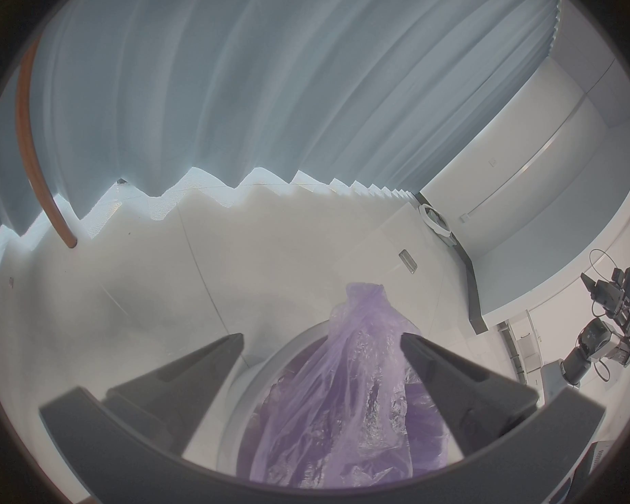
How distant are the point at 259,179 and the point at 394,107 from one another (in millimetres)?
566

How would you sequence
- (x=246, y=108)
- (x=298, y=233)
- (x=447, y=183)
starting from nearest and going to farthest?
(x=246, y=108) → (x=298, y=233) → (x=447, y=183)

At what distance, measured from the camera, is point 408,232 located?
1.04 metres

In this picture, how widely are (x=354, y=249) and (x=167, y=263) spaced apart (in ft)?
1.87

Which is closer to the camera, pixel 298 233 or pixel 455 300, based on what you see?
pixel 298 233

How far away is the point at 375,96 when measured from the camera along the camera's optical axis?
435 mm

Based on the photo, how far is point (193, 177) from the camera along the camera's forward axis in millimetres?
403

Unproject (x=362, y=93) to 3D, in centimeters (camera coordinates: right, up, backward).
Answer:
(13.6, 46.7, -40.0)

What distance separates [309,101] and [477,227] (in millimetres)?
2096

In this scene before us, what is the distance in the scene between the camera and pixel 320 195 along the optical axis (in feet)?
2.43

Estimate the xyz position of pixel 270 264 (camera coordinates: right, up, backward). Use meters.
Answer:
(-0.115, -0.033, -0.445)

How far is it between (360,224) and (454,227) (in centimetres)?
164.2

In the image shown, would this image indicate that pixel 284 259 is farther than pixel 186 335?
Yes

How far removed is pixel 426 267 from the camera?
90.9 centimetres

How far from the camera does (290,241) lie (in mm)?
522

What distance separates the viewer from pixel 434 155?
109.3cm

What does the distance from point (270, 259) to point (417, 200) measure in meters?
1.93

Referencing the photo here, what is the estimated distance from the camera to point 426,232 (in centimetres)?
127.6

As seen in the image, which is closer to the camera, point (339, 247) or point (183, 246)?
point (183, 246)

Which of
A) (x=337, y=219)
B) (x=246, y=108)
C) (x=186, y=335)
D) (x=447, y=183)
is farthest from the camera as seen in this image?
(x=447, y=183)

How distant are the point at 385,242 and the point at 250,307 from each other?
2.156ft

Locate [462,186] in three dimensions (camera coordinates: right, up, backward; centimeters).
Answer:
(157.4, 70.2, -147.2)

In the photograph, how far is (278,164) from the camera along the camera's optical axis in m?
0.58
